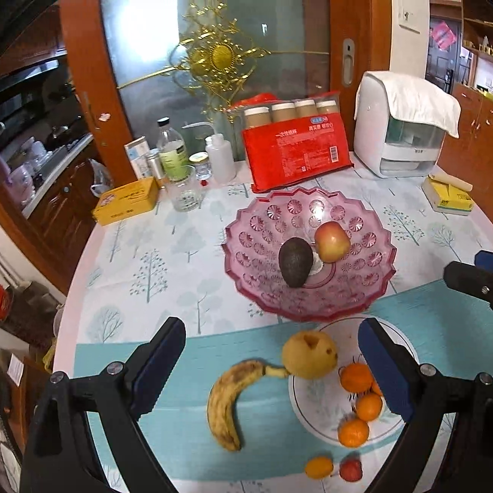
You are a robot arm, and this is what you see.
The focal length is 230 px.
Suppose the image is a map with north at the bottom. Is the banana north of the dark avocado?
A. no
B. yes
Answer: B. yes
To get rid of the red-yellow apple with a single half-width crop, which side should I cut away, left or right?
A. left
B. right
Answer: B. right
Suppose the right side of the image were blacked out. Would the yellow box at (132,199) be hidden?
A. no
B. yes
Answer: A. no
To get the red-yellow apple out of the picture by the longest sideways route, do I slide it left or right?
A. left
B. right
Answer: A. left
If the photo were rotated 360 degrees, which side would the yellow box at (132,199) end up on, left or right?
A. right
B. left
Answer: B. left
